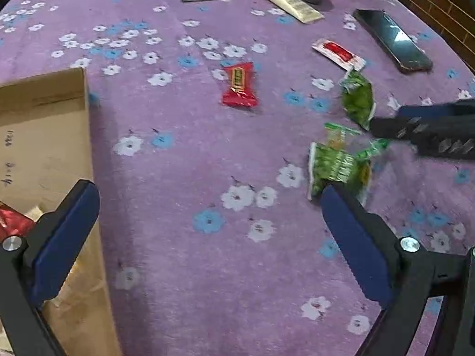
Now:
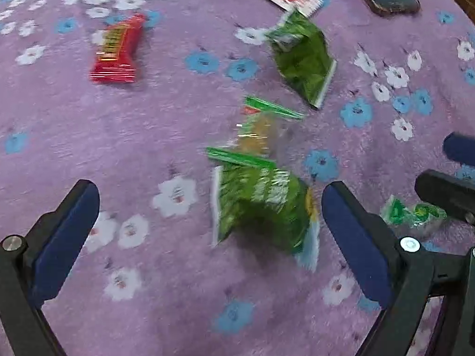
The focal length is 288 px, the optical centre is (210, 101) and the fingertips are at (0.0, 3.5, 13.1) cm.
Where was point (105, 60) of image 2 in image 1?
[235, 92]
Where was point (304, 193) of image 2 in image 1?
[360, 171]
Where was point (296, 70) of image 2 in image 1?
[354, 107]
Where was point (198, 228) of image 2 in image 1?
[306, 194]
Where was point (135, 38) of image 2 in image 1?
[248, 78]
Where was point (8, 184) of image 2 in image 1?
[163, 170]
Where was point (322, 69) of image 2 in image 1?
[369, 107]
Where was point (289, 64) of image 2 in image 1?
[349, 103]
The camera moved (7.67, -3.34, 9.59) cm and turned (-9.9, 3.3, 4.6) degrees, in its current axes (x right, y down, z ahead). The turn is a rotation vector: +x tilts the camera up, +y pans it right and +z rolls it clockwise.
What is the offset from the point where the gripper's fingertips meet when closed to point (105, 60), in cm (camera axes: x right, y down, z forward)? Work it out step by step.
In image 1: (235, 92)
Lens distortion: small
Without the rotation = (235, 92) rotated by (9.9, -3.3, -4.6) degrees = (216, 40)
Shift in x = 216 - 105 = 111 px
Pixels from centre = 216 - 210 = 6 px
Depth = (focal length × move right - pixels from centre × move ahead) / shift = (288 × 7.67 - 6 × 9.59) / 111 = (2208.96 - 57.54) / 111 = 2151.42 / 111 = 19.4 cm
Right of the camera ≈ -7.4 cm
Down from the camera ≈ -2.9 cm
From the fingertips = (right, down, depth) - fingertips = (-7.4, -2.9, 19.4) - (0.0, 3.5, 13.1) = (-7.4, -6.4, 6.3) cm
Is that point where the fingertips would close? no
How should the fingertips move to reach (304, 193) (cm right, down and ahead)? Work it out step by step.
In image 1: (360, 171)
Lens distortion: large, but it mostly cancels out here
Without the rotation = (360, 171) rotated by (9.9, -3.3, -4.6) degrees = (339, 108)
Shift in y = 108 - 193 = -85 px
Pixels from centre = 108 - 101 = 7 px
Depth = (focal length × move down - pixels from centre × move ahead) / shift = (288 × (-3.34) - 7 × 9.59) / (-85) = (-961.92 - 67.13) / (-85) = -1029.05 / (-85) = 12.1 cm
Right of the camera ≈ 4.2 cm
Down from the camera ≈ 4.2 cm
From the fingertips = (right, down, depth) - fingertips = (4.2, 4.2, 12.1) - (0.0, 3.5, 13.1) = (4.2, 0.7, -1.0) cm
Is that point where the fingertips would close? maybe
